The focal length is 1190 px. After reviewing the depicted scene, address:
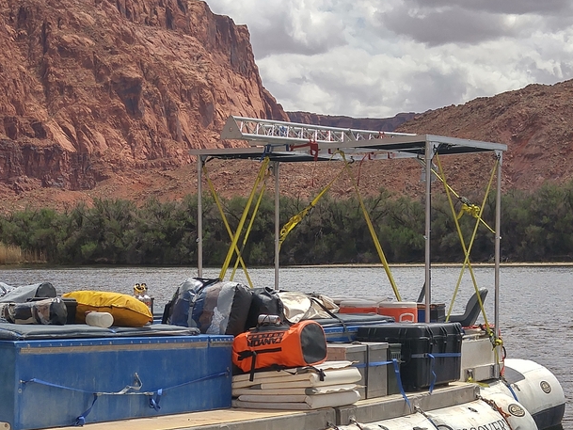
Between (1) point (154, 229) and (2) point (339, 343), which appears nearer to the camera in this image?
(2) point (339, 343)

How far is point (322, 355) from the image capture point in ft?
36.9

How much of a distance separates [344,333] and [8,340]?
530 centimetres

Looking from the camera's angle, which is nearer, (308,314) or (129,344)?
(129,344)

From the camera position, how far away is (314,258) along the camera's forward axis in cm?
7754

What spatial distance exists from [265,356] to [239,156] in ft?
14.9

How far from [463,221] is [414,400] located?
175 feet

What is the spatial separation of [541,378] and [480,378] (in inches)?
80.9

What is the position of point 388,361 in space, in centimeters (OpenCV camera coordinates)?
(105, 155, 1260)

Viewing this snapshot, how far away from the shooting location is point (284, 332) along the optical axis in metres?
11.1

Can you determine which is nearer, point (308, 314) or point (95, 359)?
point (95, 359)

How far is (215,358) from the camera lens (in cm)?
1097

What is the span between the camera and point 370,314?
15.9 metres

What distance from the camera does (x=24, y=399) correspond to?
27.8 feet

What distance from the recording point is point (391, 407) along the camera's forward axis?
12320 millimetres

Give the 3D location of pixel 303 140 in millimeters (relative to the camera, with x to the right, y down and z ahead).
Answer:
(191, -920, 15142)

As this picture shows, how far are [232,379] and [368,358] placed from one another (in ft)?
5.48

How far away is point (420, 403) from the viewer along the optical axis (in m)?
13.0

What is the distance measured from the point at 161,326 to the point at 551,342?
23.0 m

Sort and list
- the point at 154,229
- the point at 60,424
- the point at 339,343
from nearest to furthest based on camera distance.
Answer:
the point at 60,424
the point at 339,343
the point at 154,229

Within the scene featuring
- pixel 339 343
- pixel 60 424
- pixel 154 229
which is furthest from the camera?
pixel 154 229

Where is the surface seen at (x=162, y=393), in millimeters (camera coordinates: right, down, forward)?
(-1068, 1539, 10100)

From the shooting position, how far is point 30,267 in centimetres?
7573
